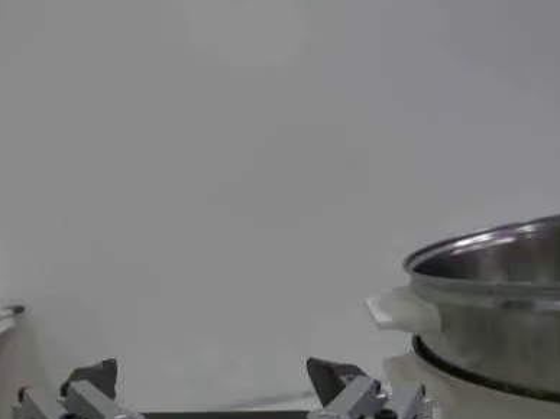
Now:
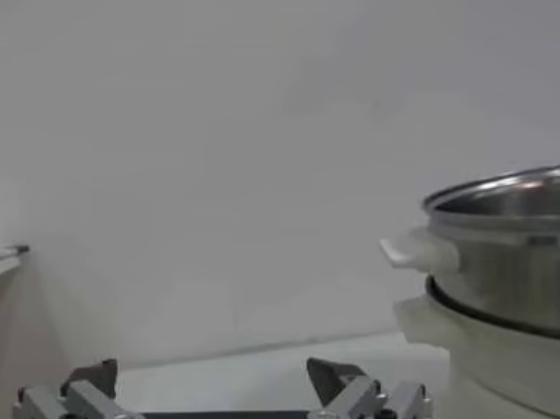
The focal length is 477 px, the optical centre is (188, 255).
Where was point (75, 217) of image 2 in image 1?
[71, 277]
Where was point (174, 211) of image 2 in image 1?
[167, 270]
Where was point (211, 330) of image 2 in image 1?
[208, 386]
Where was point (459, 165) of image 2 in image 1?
[440, 219]
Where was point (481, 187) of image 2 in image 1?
[457, 244]
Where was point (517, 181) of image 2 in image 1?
[491, 237]
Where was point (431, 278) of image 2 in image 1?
[417, 337]
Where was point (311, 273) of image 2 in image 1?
[304, 327]
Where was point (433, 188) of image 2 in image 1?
[414, 248]
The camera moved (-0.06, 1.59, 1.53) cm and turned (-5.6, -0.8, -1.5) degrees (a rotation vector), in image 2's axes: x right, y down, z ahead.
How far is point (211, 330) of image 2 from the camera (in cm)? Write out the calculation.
In image 1: (208, 386)
Lens distortion: small
Without the rotation = (208, 386) rotated by (5.6, 0.8, 1.5) degrees = (211, 338)
Parallax in y = 338 - 330 = 8 px, too small to triangulate
Depth ≈ 73.1 cm
